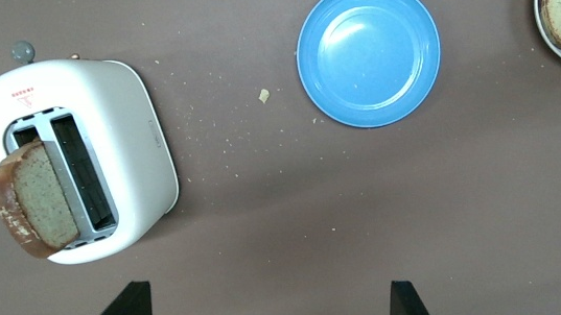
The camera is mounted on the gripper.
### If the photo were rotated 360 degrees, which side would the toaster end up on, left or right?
Left.

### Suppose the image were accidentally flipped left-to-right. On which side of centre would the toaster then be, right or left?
Right.

